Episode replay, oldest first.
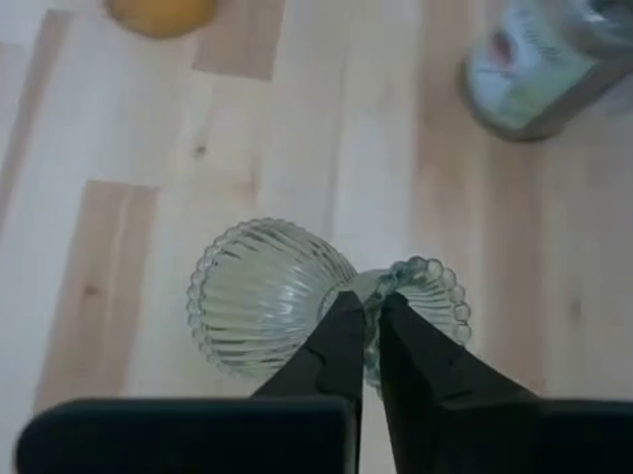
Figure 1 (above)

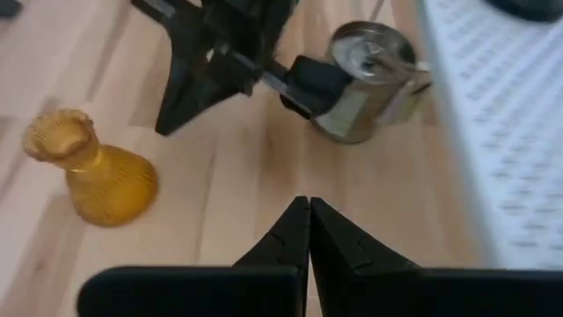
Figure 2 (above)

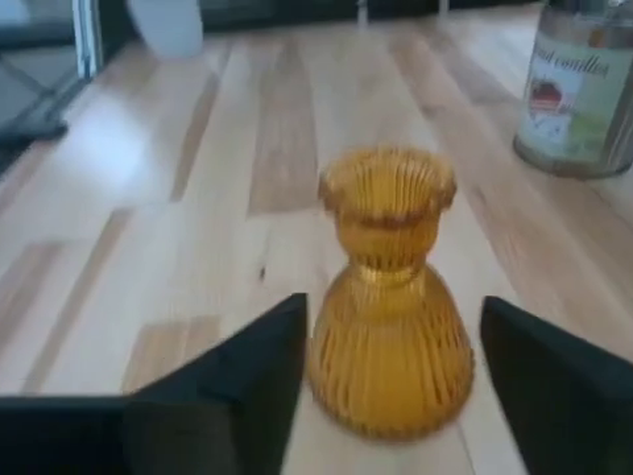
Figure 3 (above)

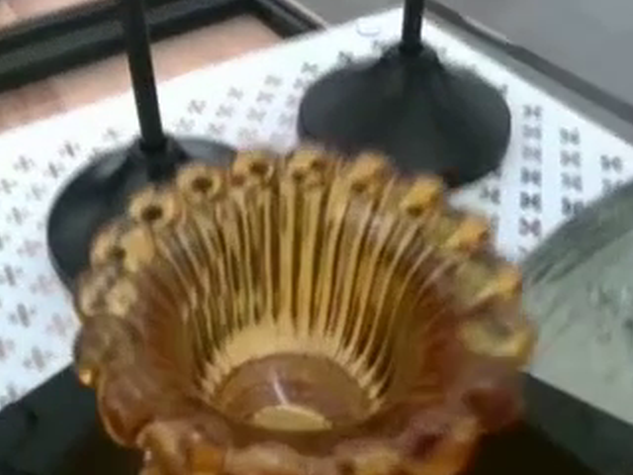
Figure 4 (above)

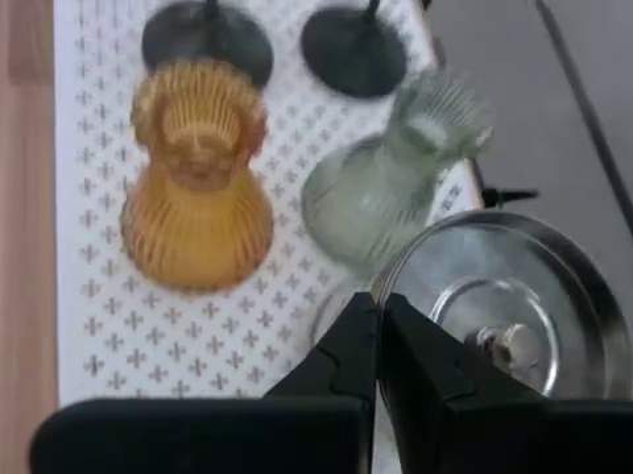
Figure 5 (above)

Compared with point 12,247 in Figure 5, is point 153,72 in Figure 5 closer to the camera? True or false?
true

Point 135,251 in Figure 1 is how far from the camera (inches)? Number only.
8.7

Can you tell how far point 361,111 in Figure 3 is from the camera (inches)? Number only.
13.9

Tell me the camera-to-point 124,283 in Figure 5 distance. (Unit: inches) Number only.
7.5

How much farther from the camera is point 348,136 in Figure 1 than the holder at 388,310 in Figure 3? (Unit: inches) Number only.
4.8

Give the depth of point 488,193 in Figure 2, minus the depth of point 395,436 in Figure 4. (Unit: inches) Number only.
2.2

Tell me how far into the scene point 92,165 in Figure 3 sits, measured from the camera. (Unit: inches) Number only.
13.0

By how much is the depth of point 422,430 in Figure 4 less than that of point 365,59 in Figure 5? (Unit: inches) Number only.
7.8

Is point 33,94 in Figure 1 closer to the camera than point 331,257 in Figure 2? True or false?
false

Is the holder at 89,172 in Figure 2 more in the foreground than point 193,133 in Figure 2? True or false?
true

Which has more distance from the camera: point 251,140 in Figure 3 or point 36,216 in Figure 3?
point 251,140 in Figure 3

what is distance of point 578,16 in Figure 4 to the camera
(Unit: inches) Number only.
95.0

